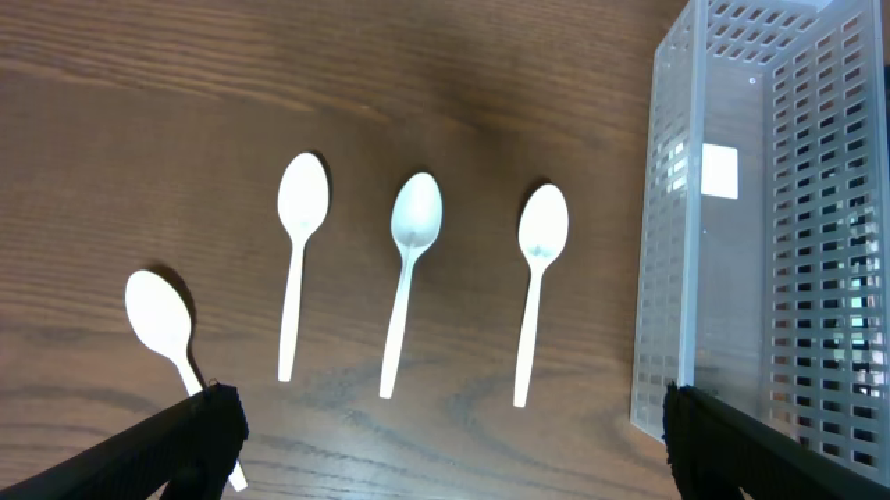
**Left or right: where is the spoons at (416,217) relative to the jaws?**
Left

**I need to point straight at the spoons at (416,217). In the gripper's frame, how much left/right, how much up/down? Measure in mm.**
24 millimeters to the left; 55 millimeters down

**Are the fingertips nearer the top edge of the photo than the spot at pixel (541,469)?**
Yes

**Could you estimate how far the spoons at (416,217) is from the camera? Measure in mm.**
339 millimeters

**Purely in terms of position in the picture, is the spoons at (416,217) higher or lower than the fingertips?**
Higher

